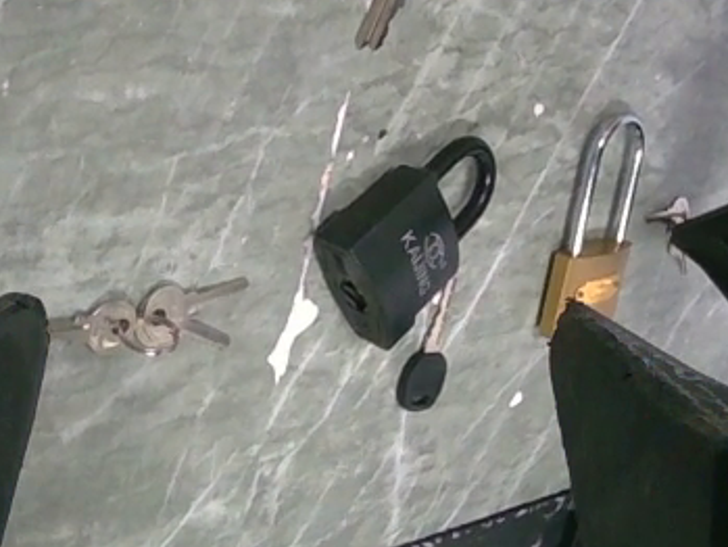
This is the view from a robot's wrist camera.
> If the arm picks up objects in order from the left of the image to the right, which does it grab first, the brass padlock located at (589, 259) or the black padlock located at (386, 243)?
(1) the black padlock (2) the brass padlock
(1)
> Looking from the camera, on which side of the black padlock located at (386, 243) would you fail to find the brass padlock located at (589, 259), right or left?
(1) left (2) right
(1)
